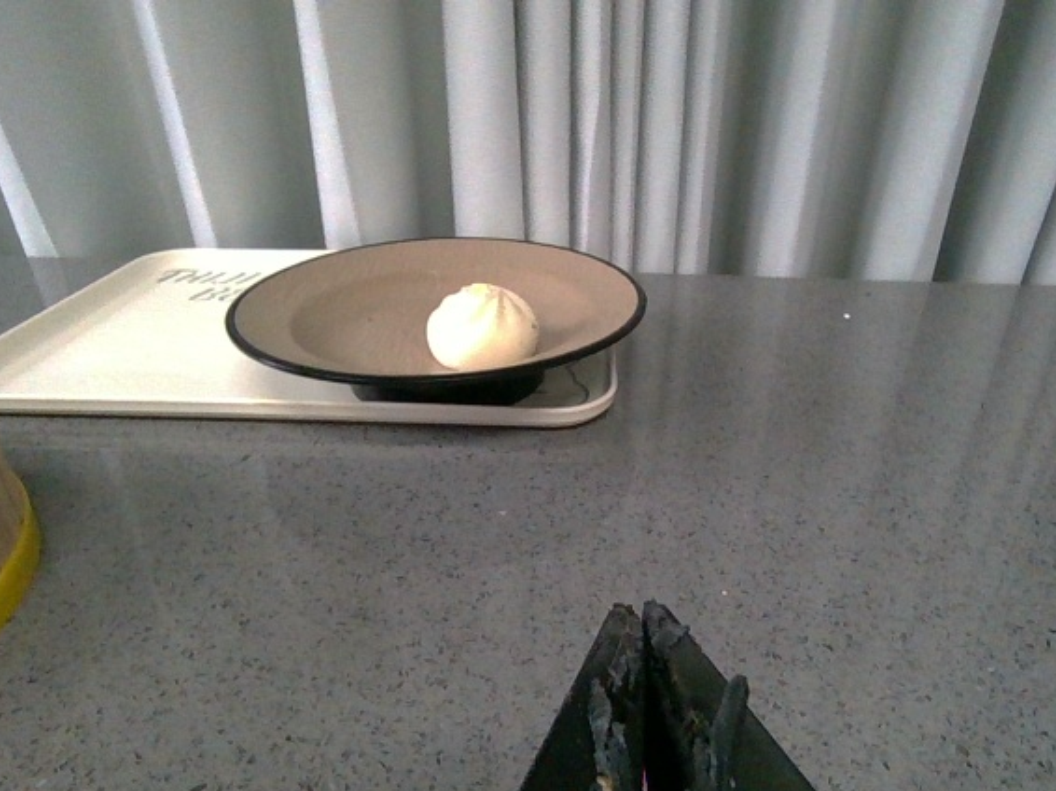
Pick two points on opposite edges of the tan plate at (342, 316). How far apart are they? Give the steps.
True size ≈ 21.7 cm
Edge pixels: (226, 324), (643, 300)
Size in the image = √((643 − 226)² + (324 − 300)²) = 418 px
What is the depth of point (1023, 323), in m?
0.532
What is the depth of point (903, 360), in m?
0.474
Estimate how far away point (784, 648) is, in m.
0.257
